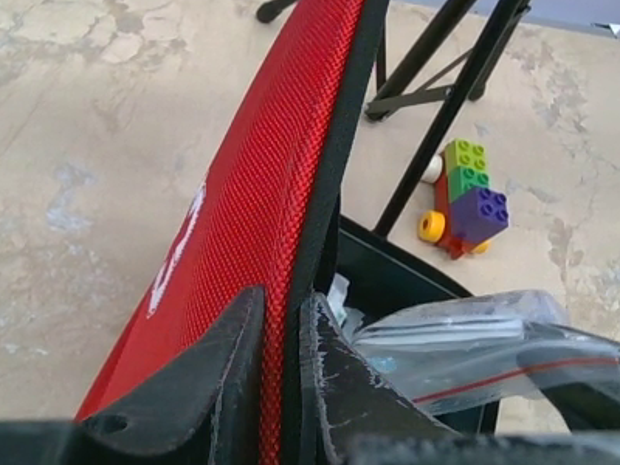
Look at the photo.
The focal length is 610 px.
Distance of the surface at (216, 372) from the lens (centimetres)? 9.4 centimetres.
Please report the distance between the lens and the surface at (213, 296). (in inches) 6.0 inches.
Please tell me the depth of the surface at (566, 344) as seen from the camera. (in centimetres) 14.3 centimetres.
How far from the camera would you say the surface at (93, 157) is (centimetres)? 45.7 centimetres.
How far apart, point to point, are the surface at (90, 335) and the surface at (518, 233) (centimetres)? 40.1 centimetres.
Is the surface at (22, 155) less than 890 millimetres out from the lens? Yep.
